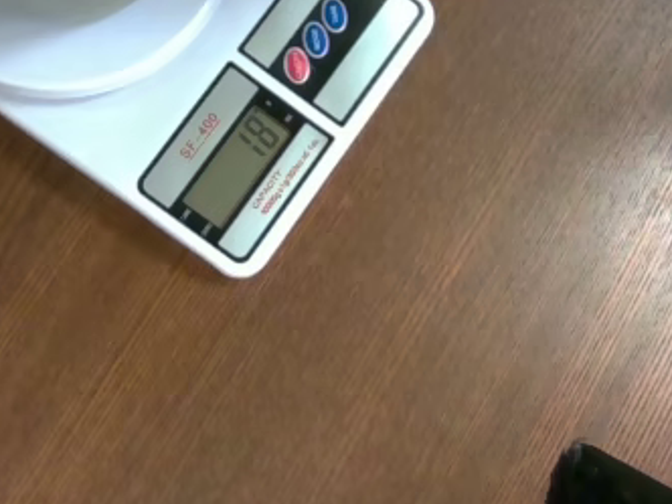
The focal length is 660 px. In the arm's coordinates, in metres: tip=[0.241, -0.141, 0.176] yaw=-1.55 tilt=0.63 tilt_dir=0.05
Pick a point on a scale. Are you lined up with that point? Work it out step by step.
Scale: pixel (201, 92)
Where the gripper would land if it went straight down: (262, 398)
Error right in the picture ≈ -0.026 m
Error up in the picture ≈ 0.129 m
Picture right, in the arm's axes = (cos(yaw), sin(yaw)) = (cos(-1.55), sin(-1.55)) = (0.021, -1.000)
Picture up, in the arm's axes = (-sin(yaw), cos(yaw)) = (1.000, 0.021)
Move = error right * picture right + error up * picture up = -0.026 * (0.021, -1.000) + 0.129 * (1.000, 0.021) = (0.128, 0.029) m
Target = tip + move = (0.241, -0.141) + (0.128, 0.029) = (0.369, -0.112) m
Length of the move = sqrt(0.128^2 + 0.029^2) = 0.131 m
Lined up (within 0.02 m)? 0.131 >= 0.02, so no
